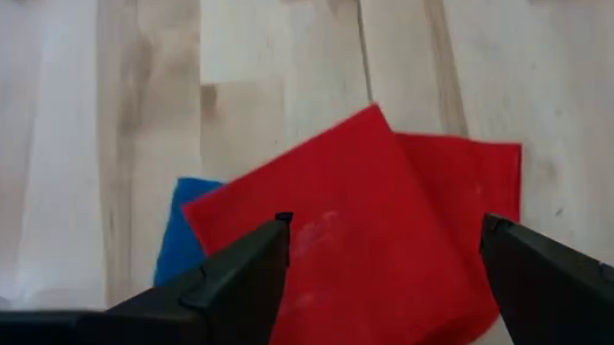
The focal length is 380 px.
What's the horizontal offset of the sponge seen at (177, 240) from the tool tip in this view?
a: left by 8 centimetres
b: right by 8 centimetres
a

Is the gripper going to be short of the sponge seen at (177, 240) even after moving 2 centimetres in the direction it points?
a: No
b: Yes
b

The cloth seen at (361, 242): nearer than 9 centimetres to the end effector's fingertips?
a: No
b: Yes
b

In the tool frame, what's the up-or-down component of the offset to the sponge seen at (177, 240) from the tool axis?
a: up by 3 centimetres
b: down by 3 centimetres
b

